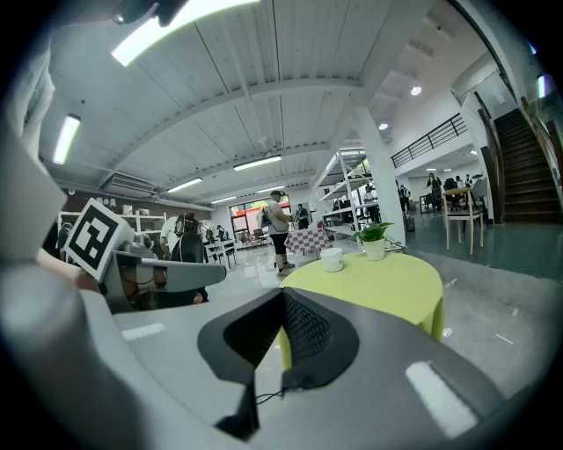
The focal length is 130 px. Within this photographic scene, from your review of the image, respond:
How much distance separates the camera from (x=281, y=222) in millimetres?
2248

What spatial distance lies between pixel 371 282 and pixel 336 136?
10.388ft

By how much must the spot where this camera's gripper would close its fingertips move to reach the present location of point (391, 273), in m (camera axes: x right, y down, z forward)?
(0.372, 0.120, 0.256)

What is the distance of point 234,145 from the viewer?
254.5 centimetres

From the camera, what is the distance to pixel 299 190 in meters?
5.20

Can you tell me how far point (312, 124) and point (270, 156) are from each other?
114.0 cm

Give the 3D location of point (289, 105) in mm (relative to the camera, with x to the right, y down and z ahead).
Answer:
(101, -1904, 1743)

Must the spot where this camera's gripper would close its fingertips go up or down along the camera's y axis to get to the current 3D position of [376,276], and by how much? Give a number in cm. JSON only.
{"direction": "down", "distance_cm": 13.2}

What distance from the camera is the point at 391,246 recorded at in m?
1.28

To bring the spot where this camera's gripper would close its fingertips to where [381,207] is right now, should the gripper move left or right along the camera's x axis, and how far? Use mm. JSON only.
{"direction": "right", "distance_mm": 1453}

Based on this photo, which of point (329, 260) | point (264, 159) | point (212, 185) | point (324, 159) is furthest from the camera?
point (212, 185)

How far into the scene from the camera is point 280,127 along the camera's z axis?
225.5 cm

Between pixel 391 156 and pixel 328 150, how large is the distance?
5373 millimetres

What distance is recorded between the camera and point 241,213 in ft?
15.65

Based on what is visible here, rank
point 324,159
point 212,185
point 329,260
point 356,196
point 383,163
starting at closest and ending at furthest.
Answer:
1. point 329,260
2. point 383,163
3. point 324,159
4. point 212,185
5. point 356,196

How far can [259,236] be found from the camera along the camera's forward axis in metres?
4.72

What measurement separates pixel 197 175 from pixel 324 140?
3.52m

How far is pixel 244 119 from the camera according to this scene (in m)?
1.87

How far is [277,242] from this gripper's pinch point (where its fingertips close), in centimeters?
229.9

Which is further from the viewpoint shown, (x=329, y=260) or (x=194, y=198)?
(x=194, y=198)

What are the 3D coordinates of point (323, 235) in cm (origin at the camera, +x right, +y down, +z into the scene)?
(65.1, 20.0, 212.3)

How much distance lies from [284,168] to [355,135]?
11.347ft

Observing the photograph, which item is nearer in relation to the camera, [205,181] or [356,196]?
[205,181]

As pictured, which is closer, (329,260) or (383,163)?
(329,260)

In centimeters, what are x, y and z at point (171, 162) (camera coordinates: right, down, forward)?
(-258.4, -141.0, 238.0)

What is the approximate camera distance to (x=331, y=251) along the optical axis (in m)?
0.59

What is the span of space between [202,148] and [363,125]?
303.1cm
